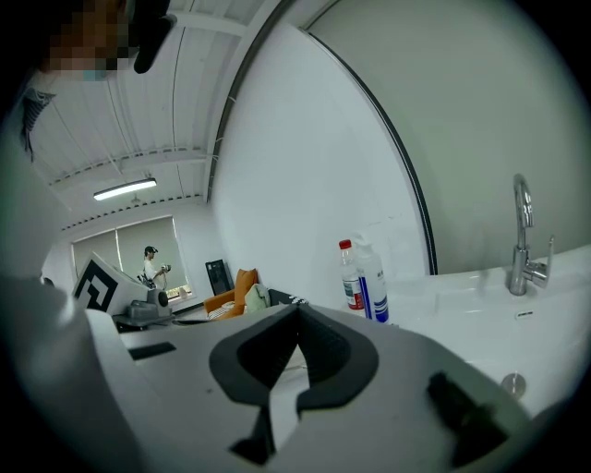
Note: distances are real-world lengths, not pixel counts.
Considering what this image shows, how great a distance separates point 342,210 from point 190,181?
362.5 cm

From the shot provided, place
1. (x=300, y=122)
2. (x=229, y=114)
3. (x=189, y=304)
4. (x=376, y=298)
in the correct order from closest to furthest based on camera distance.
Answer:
1. (x=376, y=298)
2. (x=300, y=122)
3. (x=229, y=114)
4. (x=189, y=304)

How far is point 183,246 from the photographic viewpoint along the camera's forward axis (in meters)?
3.036

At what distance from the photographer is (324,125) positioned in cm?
48.1

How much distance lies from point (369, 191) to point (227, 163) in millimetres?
1883

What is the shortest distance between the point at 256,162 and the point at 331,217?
0.798 m

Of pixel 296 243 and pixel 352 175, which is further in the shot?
pixel 296 243

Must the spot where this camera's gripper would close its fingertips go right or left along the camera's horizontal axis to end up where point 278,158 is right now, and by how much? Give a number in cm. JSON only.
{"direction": "left", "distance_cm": 9.9}

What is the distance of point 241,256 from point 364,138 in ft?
6.216

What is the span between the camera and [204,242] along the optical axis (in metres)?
3.303

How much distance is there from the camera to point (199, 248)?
3.207 metres

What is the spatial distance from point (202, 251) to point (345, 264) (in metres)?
3.880

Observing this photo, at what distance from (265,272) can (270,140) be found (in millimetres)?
1085

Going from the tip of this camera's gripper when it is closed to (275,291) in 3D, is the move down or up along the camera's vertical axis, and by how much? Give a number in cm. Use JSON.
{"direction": "down", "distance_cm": 41.8}

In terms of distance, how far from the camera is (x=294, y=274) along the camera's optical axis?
2.932 feet

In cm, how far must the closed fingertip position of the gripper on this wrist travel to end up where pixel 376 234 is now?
42.8

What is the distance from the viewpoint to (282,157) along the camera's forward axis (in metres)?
0.739

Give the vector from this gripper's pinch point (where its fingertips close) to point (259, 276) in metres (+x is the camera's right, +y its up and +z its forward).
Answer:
(-0.401, -0.393, 1.361)

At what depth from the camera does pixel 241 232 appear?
64.35 inches

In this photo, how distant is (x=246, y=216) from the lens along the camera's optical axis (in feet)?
4.528

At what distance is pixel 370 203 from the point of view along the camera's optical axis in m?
0.423

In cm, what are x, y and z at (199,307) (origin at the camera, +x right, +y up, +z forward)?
(-247.8, -181.6, 290.4)

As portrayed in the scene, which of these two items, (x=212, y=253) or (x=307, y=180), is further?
(x=212, y=253)

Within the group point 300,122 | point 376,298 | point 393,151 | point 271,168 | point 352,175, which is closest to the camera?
point 376,298

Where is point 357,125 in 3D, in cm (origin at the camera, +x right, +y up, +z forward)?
(21.1, 38.0, 38.0)

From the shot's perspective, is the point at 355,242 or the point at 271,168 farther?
the point at 271,168

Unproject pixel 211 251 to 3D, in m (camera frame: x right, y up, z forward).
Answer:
(-2.245, -0.414, 3.331)
